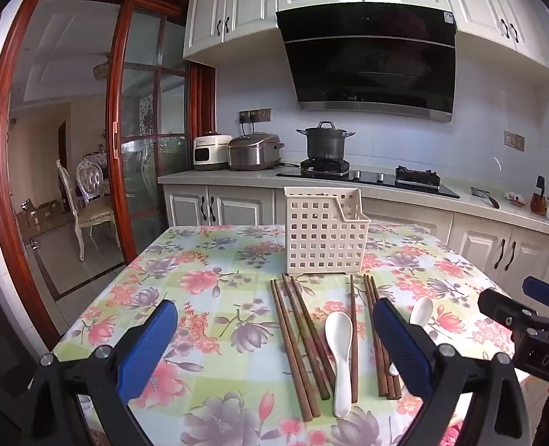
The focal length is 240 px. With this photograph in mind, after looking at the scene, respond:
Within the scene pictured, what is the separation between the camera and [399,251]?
1.665ft

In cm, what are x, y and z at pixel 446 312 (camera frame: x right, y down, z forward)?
(27.8, 13.9, 28.6)

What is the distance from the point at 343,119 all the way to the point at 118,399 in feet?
4.904

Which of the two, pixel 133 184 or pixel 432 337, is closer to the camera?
pixel 432 337

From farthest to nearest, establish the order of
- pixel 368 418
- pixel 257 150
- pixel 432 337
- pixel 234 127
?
pixel 234 127 > pixel 257 150 > pixel 432 337 > pixel 368 418

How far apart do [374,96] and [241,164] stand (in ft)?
2.723

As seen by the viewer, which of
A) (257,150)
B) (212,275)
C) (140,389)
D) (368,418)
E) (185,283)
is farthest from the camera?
(257,150)

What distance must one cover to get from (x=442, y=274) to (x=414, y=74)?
104.2cm

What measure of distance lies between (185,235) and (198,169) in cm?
93.1

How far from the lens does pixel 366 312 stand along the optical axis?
0.311 meters

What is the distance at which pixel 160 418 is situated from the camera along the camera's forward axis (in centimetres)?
15.0

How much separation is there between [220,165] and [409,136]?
1144 mm

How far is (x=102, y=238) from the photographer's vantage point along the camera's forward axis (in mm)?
2529

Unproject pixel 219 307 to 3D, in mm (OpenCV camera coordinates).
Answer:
(-82, 125, 331)

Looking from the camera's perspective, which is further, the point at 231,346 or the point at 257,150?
the point at 257,150

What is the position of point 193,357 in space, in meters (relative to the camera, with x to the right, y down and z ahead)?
(-0.098, 0.159, 0.236)

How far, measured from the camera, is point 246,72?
146.1 centimetres

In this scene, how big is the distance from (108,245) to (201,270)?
2638 millimetres

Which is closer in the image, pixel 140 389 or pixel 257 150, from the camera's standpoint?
pixel 140 389

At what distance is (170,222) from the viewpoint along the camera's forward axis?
1389 millimetres

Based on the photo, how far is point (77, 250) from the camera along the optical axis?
7.181 feet

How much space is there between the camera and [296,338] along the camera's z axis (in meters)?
0.273

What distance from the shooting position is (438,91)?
33.74 inches
